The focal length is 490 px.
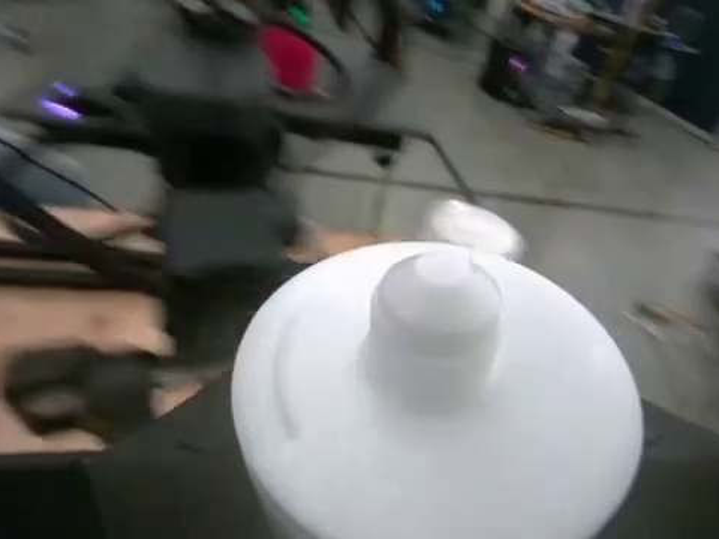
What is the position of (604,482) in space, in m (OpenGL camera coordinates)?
(0.032, -0.028, -0.064)

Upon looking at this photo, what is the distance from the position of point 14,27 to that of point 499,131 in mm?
3833

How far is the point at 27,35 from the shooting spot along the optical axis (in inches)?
135.07

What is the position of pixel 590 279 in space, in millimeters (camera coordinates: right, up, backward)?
(1220, -52, -2576)

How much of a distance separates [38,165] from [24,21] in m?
3.900

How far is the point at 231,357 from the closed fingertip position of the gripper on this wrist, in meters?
0.135

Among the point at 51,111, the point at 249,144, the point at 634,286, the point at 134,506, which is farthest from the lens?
the point at 634,286

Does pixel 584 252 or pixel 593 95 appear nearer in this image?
pixel 584 252

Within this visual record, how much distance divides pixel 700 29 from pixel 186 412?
19.445 ft

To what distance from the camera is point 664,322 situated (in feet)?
7.820

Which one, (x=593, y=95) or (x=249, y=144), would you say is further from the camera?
(x=593, y=95)

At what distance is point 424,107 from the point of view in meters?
4.247

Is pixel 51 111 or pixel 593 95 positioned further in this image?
pixel 593 95

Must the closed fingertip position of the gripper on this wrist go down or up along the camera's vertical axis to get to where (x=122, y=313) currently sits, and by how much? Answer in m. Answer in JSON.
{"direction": "down", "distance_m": 0.037}

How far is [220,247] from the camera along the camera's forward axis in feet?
0.637

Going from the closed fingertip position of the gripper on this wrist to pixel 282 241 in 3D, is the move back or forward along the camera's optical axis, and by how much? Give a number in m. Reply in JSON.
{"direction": "forward", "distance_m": 0.091}

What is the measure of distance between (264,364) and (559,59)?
543.7 cm

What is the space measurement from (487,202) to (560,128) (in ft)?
6.742

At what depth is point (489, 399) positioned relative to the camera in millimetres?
66

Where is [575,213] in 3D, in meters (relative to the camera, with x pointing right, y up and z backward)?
(1.405, 0.364, -3.174)

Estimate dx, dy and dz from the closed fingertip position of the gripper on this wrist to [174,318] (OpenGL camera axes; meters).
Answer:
(-0.091, -0.003, -0.107)

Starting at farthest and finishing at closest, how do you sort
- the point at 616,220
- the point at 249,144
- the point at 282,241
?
the point at 616,220 → the point at 249,144 → the point at 282,241

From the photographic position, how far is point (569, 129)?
4.540m

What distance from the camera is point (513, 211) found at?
9.896 feet

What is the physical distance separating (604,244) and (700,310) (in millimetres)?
609

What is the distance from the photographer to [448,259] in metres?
0.067

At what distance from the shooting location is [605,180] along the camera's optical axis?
3730 millimetres
